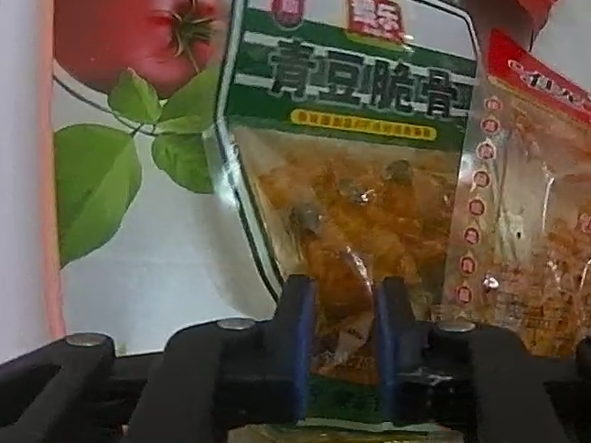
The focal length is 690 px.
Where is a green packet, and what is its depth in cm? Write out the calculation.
Location: (349, 64)
Edges: (218, 165), (456, 181)
Span in pixels = sqrt((456 - 218)**2 + (181 - 165)**2) = 239 px
True span ~ 6.6 cm
Distance = focal length * true span / span in pixels = 690 * 6.6 / 239 = 19.1 cm
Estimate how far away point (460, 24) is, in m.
0.214
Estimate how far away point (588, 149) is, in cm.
20.9
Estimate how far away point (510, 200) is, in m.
0.193
